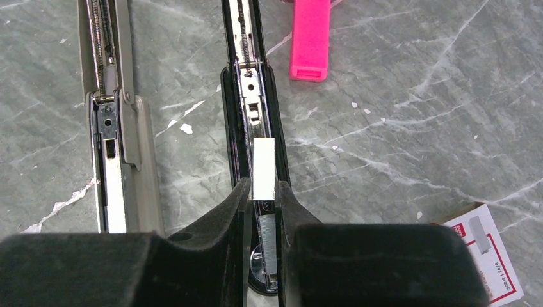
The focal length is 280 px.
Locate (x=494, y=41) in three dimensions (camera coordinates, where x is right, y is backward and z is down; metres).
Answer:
(0.173, -0.218, -0.088)

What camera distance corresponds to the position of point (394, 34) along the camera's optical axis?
212 mm

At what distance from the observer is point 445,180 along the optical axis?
20.5cm

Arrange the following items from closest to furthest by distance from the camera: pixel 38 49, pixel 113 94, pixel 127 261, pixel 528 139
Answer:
1. pixel 127 261
2. pixel 113 94
3. pixel 38 49
4. pixel 528 139

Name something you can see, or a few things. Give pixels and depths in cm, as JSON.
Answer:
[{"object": "rail", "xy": [248, 77], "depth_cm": 17.1}]

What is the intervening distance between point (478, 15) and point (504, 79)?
55 millimetres

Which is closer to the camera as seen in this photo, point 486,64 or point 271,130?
point 271,130

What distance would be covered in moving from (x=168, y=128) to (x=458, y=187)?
0.705 feet

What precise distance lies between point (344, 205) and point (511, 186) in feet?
0.432

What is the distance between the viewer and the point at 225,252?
0.065 meters

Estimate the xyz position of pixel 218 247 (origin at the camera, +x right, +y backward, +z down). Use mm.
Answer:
(-13, -61, 21)

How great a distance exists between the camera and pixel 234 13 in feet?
0.584

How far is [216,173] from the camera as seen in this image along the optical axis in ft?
0.630

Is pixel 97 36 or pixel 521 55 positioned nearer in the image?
pixel 97 36

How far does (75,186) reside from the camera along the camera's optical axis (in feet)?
0.602

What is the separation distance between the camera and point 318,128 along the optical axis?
20.1cm

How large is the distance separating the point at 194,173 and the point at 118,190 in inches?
1.88

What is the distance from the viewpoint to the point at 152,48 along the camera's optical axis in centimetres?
19.6
